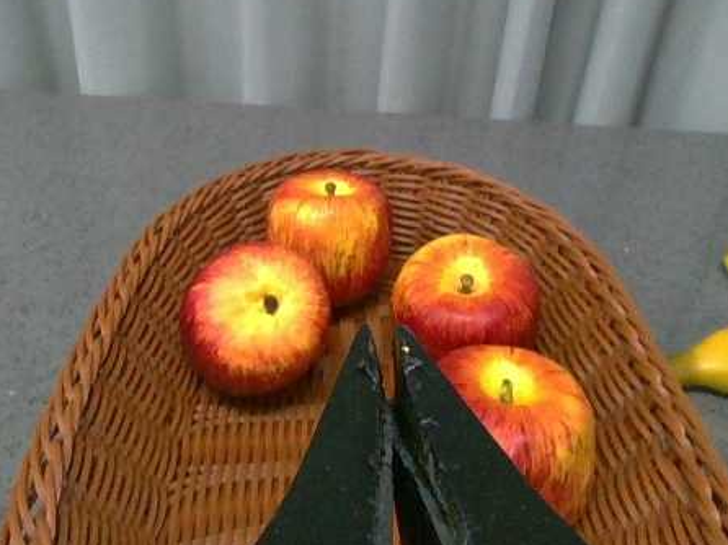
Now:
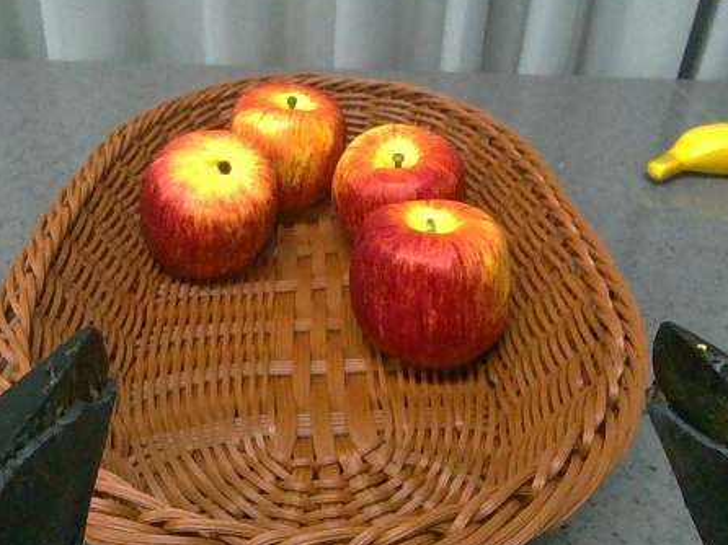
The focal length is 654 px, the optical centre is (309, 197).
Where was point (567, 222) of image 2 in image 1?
[655, 382]
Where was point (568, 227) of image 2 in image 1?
[657, 389]
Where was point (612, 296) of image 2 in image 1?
[719, 504]
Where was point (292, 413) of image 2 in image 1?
out of view
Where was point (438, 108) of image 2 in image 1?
[500, 200]
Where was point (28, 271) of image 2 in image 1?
[55, 434]
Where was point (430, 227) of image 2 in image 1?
[505, 391]
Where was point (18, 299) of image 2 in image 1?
[43, 476]
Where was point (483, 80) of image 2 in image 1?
[537, 131]
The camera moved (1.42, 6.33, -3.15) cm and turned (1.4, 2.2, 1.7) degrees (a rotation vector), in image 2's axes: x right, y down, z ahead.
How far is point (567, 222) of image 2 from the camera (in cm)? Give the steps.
Match in image 1: (655, 382)
Lens distortion: small
Without the rotation = (655, 382) rotated by (-1.4, -2.2, -1.7) degrees = (631, 386)
Shift in y = 386 - 222 = 164 px
Pixels from centre = 386 - 197 = 189 px
Depth = (focal length * move down - pixels from centre * move ahead) / shift = (654 * 6.33 - 189 * (-3.15)) / 164 = (4139.82 - (-595.35)) / 164 = 4735.17 / 164 = 28.9 cm
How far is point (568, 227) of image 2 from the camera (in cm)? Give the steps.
Match in image 1: (657, 389)
Lens distortion: small
Without the rotation = (657, 389) rotated by (-1.4, -2.2, -1.7) degrees = (633, 393)
Shift in y = 393 - 227 = 166 px
Pixels from centre = 393 - 197 = 196 px
Depth = (focal length * move down - pixels from centre * move ahead) / shift = (654 * 6.33 - 196 * (-3.15)) / 166 = (4139.82 - (-617.4)) / 166 = 4757.22 / 166 = 28.7 cm
